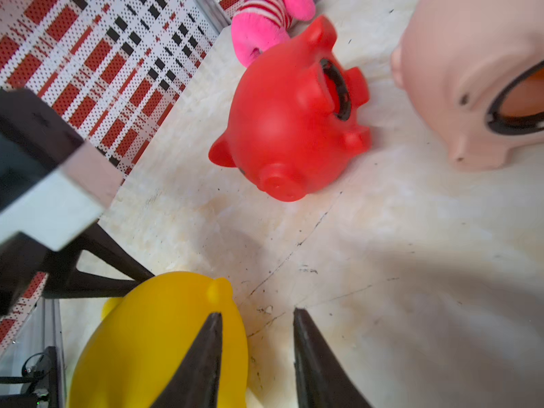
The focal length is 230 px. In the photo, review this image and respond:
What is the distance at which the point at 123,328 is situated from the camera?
13.0 centimetres

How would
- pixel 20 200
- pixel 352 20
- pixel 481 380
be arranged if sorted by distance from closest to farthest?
pixel 20 200 < pixel 481 380 < pixel 352 20

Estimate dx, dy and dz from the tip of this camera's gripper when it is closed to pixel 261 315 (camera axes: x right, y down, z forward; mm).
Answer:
(-2, 38, 97)

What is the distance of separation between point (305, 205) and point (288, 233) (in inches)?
1.16

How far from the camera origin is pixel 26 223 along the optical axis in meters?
0.075

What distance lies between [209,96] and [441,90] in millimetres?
428

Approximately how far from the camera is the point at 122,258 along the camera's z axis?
0.165m

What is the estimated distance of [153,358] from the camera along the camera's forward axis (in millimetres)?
120

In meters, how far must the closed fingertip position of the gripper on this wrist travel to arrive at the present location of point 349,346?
0.089

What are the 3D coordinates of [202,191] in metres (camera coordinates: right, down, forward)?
(-0.100, -0.016, 0.321)

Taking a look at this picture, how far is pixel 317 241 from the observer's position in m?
0.196

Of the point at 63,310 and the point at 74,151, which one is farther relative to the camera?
the point at 63,310

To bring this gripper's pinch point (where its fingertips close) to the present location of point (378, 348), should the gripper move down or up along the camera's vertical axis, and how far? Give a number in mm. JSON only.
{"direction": "down", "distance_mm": 33}

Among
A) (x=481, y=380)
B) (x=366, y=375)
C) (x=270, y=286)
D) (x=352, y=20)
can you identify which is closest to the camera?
(x=481, y=380)

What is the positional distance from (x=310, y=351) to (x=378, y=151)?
171 mm

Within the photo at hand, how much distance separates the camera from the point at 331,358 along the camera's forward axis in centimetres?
7.4

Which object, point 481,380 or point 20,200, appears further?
point 481,380

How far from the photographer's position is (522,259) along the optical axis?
0.434 ft

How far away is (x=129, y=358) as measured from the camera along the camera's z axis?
12.1 cm

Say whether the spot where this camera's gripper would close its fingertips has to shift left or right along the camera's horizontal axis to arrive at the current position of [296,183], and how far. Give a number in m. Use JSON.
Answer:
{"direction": "right", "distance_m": 0.024}

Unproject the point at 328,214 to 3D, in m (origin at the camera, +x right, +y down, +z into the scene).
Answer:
(0.048, 0.008, 0.201)

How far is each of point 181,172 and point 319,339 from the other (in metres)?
0.359

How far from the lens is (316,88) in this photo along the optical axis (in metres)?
0.141

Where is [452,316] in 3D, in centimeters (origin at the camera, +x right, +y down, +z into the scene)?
(9.9, 5.8, 13.6)

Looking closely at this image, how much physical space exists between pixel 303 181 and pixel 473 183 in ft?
0.353

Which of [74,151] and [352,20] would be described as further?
[352,20]
